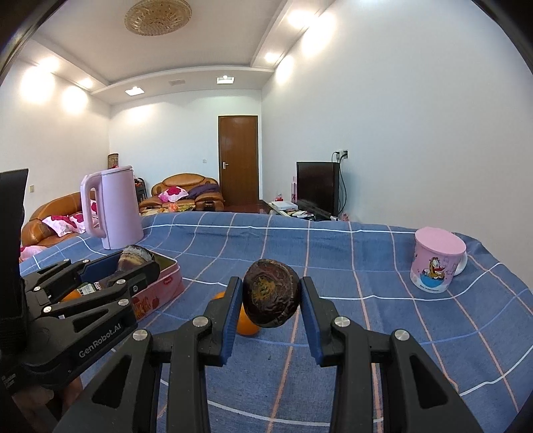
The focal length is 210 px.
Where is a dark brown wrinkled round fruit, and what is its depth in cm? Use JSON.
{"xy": [270, 296], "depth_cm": 10.7}
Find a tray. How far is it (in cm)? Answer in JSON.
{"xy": [166, 283], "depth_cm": 26.0}
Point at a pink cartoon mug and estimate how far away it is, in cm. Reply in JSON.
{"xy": [437, 263], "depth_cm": 23.3}
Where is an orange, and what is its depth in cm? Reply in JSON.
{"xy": [246, 325], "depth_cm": 20.3}
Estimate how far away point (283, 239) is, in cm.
42.0
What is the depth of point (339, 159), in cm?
164.9
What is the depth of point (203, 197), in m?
3.326
